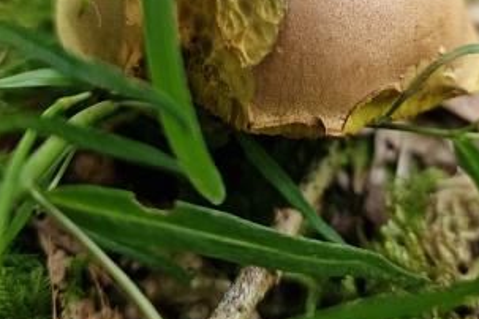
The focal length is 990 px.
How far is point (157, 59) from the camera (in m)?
0.166
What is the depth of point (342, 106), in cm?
19.1
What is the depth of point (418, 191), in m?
0.224
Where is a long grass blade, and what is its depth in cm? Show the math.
Position in the image: (220, 237)
Opposite edges: (49, 199), (422, 281)
Apparent span = sqrt((422 - 49)^2 + (281 - 199)^2) = 382 px
Actual span: about 6.5 cm
Distance from the camera = focal length * actual span / apparent span = 990 * 6.5 / 382 = 16.8 cm
